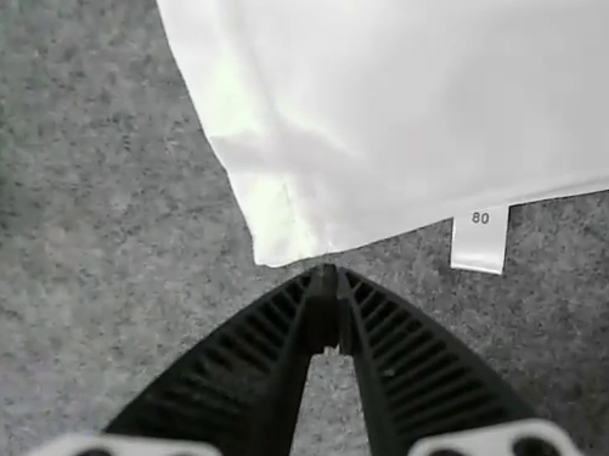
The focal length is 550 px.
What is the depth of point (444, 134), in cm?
14.7
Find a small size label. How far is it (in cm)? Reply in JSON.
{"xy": [479, 238], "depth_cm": 15.7}
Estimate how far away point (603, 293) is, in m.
0.161
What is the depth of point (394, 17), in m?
0.138
